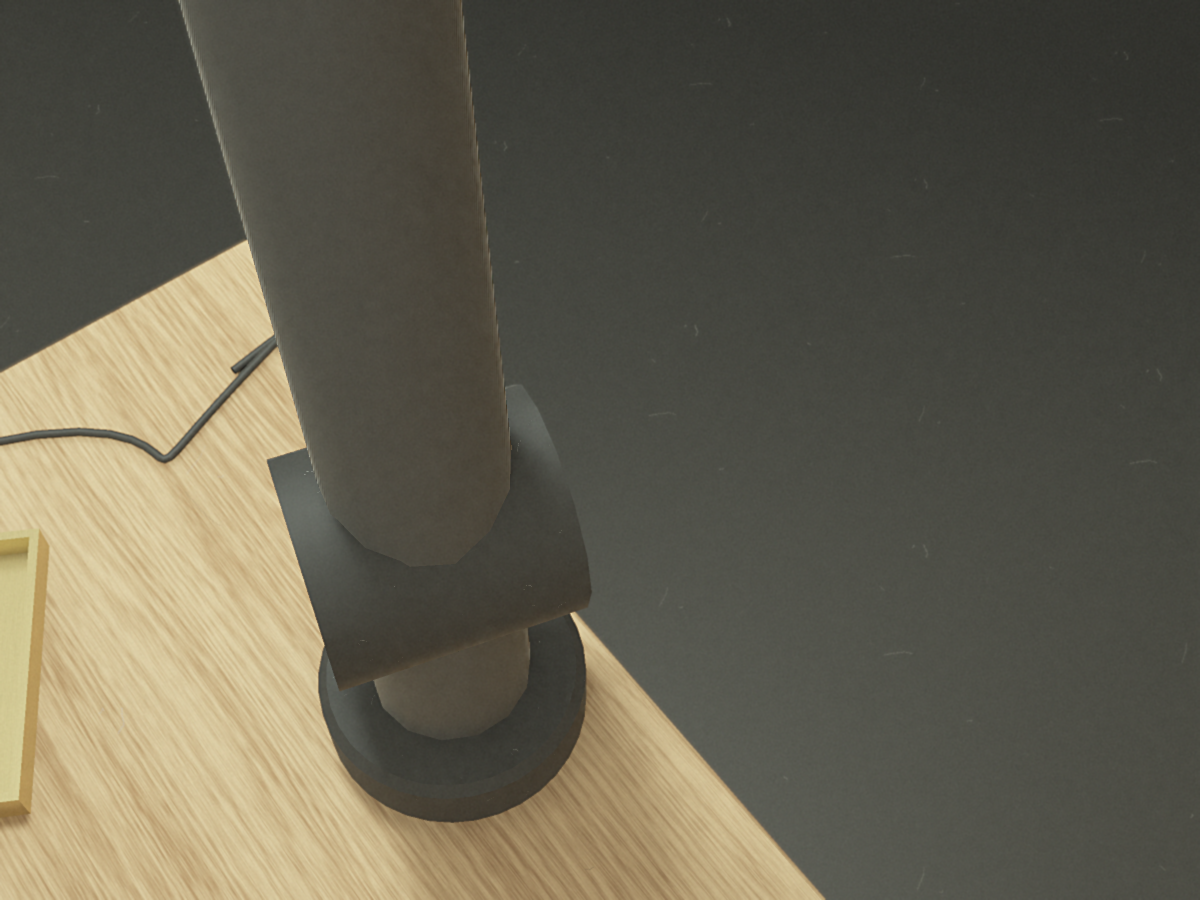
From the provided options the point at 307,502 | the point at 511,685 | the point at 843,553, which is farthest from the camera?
the point at 843,553

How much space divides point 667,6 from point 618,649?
2.865ft

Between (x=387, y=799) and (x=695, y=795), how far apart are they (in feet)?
0.41

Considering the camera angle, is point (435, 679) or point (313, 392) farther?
point (435, 679)

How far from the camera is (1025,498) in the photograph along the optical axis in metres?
1.48

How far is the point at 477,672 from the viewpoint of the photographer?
0.56m

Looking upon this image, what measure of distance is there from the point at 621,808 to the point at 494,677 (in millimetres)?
94

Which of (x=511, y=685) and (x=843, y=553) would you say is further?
(x=843, y=553)

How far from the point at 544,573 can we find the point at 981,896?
891mm

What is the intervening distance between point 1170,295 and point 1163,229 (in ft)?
0.31

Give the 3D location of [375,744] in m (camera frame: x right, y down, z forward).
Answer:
(-0.089, 0.117, 0.606)

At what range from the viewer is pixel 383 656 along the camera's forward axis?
506mm

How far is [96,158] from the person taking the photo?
5.653 feet

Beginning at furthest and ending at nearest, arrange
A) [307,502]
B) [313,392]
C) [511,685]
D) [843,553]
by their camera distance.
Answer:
[843,553], [511,685], [307,502], [313,392]

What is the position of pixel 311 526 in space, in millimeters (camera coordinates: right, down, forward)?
(-93, 25, 489)

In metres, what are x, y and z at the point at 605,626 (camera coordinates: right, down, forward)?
(0.005, 0.162, 1.401)

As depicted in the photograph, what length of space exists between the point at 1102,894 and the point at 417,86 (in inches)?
44.09

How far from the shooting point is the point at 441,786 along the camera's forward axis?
597 millimetres

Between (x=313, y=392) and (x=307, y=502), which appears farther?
(x=307, y=502)

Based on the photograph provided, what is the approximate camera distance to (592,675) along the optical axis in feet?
2.17

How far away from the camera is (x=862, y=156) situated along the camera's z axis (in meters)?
1.73

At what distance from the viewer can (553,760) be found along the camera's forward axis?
2.022 feet

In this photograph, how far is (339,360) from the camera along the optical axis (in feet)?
1.36
